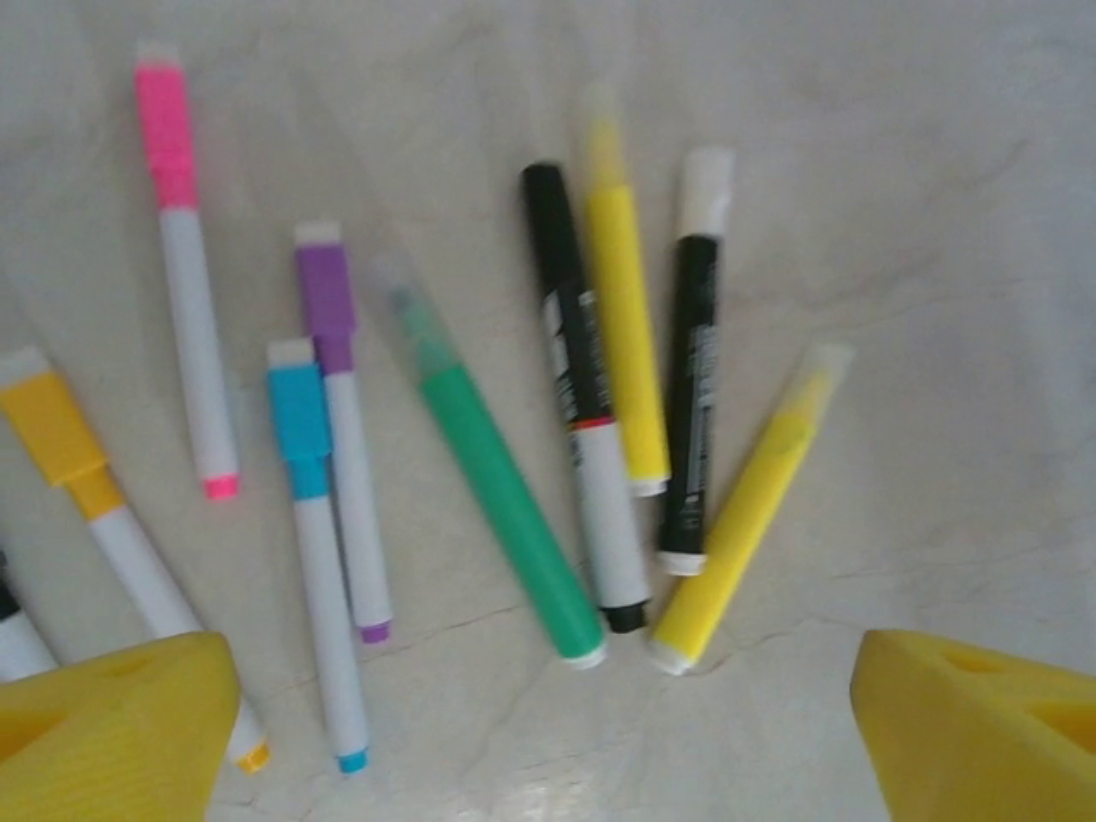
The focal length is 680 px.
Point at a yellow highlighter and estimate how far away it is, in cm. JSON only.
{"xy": [625, 326], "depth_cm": 21.2}
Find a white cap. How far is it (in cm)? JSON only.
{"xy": [706, 185], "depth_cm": 23.3}
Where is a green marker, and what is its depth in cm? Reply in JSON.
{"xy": [506, 506], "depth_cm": 19.2}
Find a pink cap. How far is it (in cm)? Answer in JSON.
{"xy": [166, 129], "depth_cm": 16.3}
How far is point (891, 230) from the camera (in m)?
0.284
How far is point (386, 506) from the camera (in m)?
0.190
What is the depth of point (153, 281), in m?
0.170
